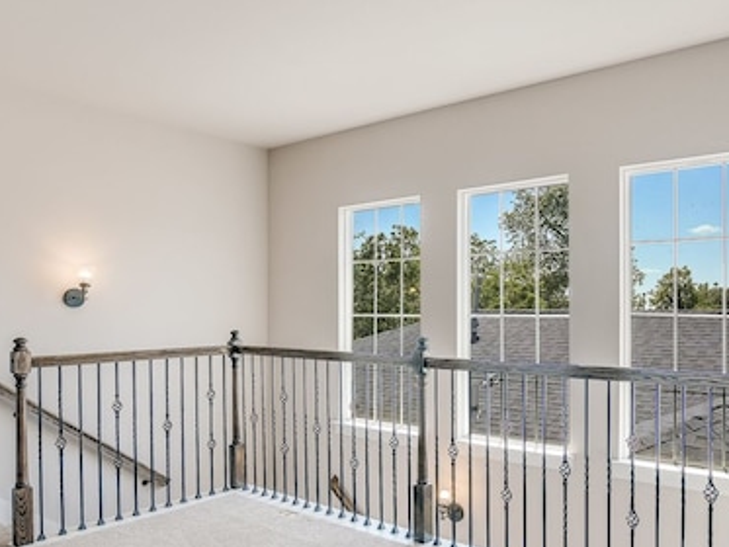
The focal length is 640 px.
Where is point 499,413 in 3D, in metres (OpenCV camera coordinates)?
(0.97, 1.00, 4.44)

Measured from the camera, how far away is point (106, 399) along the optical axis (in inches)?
204

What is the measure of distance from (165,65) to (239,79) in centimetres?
44

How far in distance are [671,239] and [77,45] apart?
359 cm

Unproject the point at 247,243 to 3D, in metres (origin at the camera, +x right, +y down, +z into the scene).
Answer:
(-1.03, -0.26, 6.11)

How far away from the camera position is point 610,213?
3814mm

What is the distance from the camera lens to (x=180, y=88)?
4.63m

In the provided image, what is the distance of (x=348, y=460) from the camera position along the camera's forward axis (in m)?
5.57

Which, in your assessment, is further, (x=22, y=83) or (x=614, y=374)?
(x=22, y=83)

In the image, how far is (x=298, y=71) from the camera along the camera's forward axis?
4187 mm

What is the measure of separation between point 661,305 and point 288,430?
3608mm

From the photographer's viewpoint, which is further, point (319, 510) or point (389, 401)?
point (389, 401)

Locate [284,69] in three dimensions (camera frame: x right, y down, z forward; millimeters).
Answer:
(-464, -1253, 4164)

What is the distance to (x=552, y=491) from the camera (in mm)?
3997

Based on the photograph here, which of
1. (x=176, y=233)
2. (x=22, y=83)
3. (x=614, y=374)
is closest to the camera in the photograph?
(x=614, y=374)

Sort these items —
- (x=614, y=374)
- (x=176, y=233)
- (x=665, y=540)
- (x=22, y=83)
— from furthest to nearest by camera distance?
(x=176, y=233), (x=22, y=83), (x=665, y=540), (x=614, y=374)

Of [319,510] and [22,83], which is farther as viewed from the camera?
[22,83]

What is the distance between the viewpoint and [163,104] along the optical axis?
5004 mm

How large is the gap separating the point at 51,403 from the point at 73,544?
172 cm

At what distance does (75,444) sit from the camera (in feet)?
16.2

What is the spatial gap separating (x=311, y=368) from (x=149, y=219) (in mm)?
1783

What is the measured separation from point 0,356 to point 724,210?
15.3 ft

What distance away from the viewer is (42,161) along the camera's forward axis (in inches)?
193
